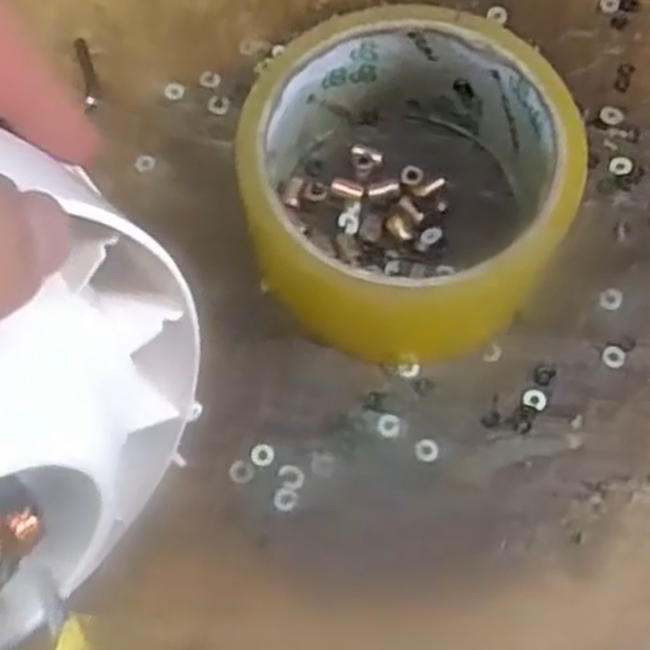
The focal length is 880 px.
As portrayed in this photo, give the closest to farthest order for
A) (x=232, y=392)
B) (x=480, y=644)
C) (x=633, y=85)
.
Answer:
(x=480, y=644) < (x=232, y=392) < (x=633, y=85)

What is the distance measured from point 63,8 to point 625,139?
19.1 cm

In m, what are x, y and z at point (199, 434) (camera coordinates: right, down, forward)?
(-0.035, 0.031, 0.245)

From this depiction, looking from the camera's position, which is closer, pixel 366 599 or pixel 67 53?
pixel 366 599

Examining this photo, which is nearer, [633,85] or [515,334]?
[515,334]

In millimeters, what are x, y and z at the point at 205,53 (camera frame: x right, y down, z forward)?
(-40, -91, 293)

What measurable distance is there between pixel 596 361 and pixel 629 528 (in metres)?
0.048

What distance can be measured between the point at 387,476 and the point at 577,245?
9.2 centimetres

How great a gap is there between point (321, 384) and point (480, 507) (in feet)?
0.183

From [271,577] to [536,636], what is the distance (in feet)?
0.228

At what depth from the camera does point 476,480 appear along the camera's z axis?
0.242m

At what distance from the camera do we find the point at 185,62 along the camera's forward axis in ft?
0.957

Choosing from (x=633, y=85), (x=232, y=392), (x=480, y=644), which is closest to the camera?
(x=480, y=644)

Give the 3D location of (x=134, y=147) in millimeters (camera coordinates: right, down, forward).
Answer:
(-61, -57, 282)

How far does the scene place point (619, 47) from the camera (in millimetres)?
293

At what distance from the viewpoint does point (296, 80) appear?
0.246m

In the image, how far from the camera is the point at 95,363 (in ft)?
0.576

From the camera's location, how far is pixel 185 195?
27.6 cm

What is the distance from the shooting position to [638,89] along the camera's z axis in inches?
11.32

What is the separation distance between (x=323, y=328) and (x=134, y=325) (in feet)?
0.267

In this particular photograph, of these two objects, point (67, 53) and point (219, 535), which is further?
point (67, 53)

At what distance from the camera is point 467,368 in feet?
0.833

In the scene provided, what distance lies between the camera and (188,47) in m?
0.294
